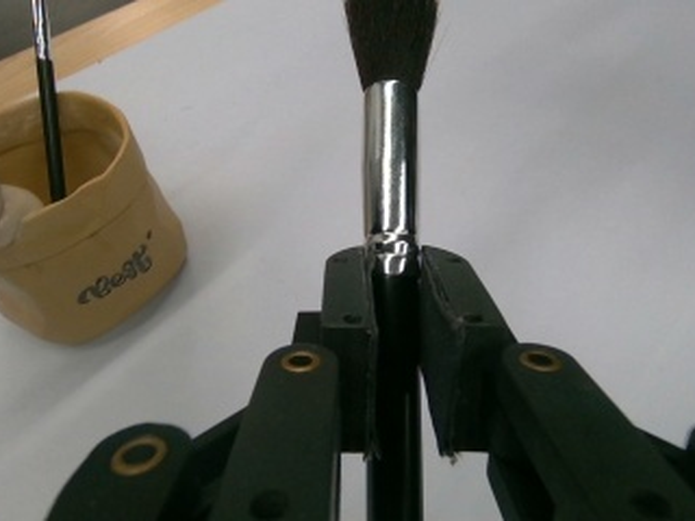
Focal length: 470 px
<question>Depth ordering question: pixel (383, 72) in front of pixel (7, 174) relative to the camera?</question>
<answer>yes</answer>
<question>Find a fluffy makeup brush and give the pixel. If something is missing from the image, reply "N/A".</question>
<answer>(389, 120)</answer>
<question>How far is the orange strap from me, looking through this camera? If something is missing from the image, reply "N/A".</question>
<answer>N/A</answer>
